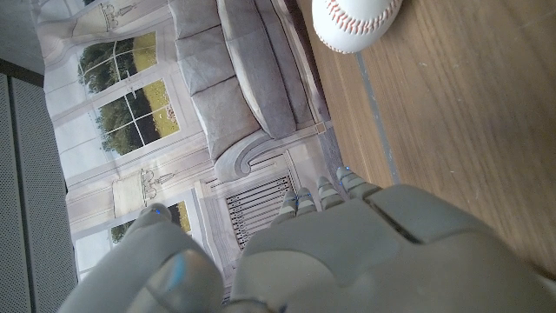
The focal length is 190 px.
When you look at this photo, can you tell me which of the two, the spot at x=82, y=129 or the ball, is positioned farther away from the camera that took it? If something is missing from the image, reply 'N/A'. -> the spot at x=82, y=129
